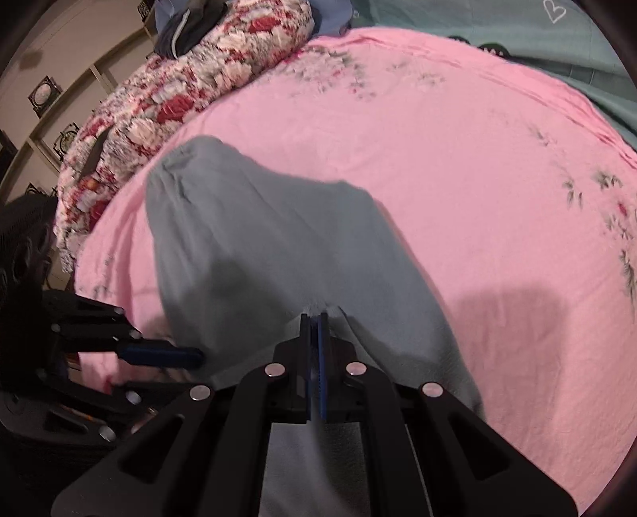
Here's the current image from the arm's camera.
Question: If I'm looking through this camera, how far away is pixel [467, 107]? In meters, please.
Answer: Around 0.206 meters

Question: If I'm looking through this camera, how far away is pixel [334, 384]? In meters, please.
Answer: Around 0.075 meters

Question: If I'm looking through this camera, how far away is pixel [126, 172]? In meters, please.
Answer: Around 0.342 meters

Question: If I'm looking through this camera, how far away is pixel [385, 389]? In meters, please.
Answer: Around 0.068 meters

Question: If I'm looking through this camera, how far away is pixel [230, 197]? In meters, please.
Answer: Around 0.205 meters

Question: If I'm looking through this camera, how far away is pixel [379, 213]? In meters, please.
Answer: Around 0.151 meters

